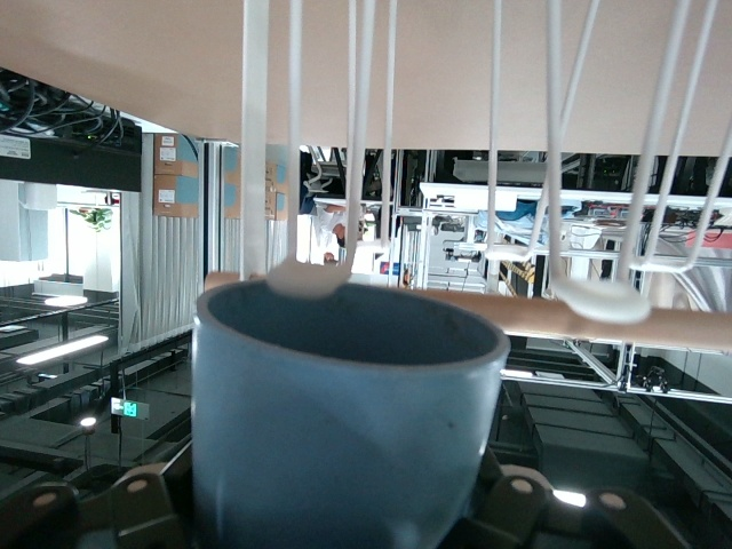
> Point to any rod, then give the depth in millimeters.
[663, 326], 152 millimeters
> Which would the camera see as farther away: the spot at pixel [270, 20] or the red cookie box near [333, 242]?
Red cookie box not visible
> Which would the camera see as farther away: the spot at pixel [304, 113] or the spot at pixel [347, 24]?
The spot at pixel [304, 113]
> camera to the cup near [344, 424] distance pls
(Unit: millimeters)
About 78 millimeters
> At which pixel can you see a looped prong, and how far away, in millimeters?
[601, 300], 108 millimeters
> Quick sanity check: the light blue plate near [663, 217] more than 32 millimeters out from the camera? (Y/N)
No light blue plate visible
